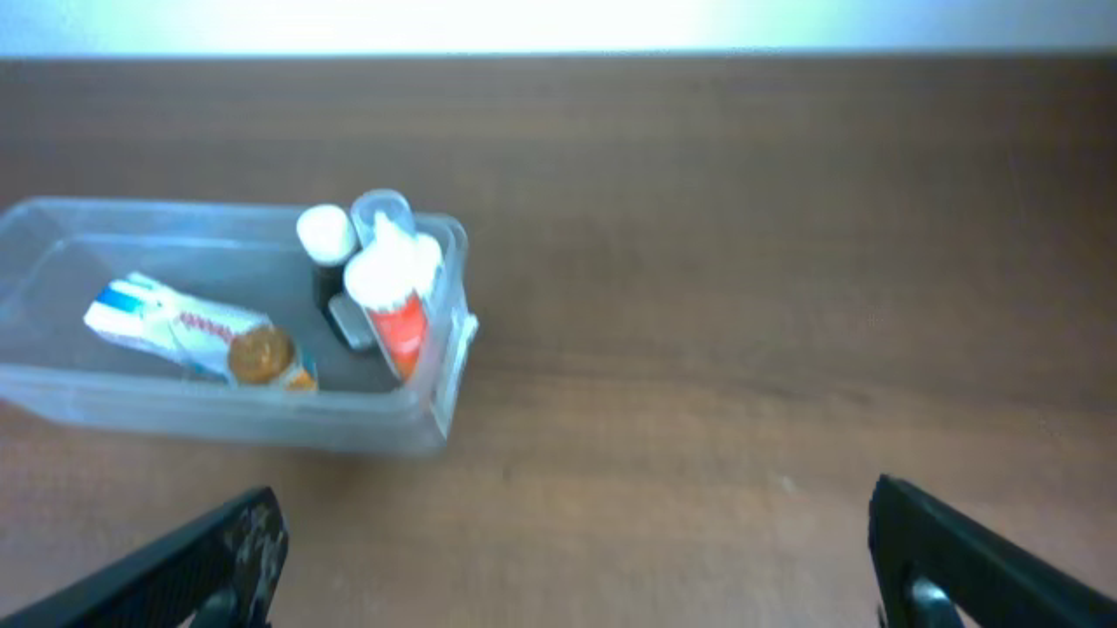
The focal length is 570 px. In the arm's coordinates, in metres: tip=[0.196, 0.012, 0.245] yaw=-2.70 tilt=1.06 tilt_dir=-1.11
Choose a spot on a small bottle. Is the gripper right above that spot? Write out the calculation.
Small bottle: at (327, 234)
Spot straight below the gripper: below the picture
Gap right in the picture ≈ -0.140 m
Gap up in the picture ≈ 0.204 m
Picture right, in the arm's axes = (cos(yaw), sin(yaw)) = (cos(-2.70), sin(-2.70)) = (-0.904, -0.427)
Picture up, in the arm's axes = (-sin(yaw), cos(yaw)) = (0.427, -0.904)
Move = gap right × picture right + gap up × picture up = -0.140 × (-0.904, -0.427) + 0.204 × (0.427, -0.904) = (0.214, -0.125) m
Goal = tip + move = (0.196, 0.012) + (0.214, -0.125) = (0.410, -0.113) m
Length of the move = √(0.214² + (-0.125)²) = 0.248 m
Lined up (within 0.02 m)? 0.248 ≥ 0.02, so no
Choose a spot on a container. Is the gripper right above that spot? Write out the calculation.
Container: at (219, 252)
Spot straight below the gripper: below the picture
Gap right in the picture ≈ -0.250 m
Gap up in the picture ≈ 0.243 m
Picture right, in the arm's axes = (cos(yaw), sin(yaw)) = (cos(-2.70), sin(-2.70)) = (-0.904, -0.427)
Picture up, in the arm's axes = (-sin(yaw), cos(yaw)) = (0.427, -0.904)
Move = gap right × picture right + gap up × picture up = -0.250 × (-0.904, -0.427) + 0.243 × (0.427, -0.904) = (0.330, -0.113) m
Goal = tip + move = (0.196, 0.012) + (0.330, -0.113) = (0.526, -0.101) m
Length of the move = √(0.330² + (-0.113)²) = 0.349 m
Lined up (within 0.02 m)? 0.349 ≥ 0.02, so no
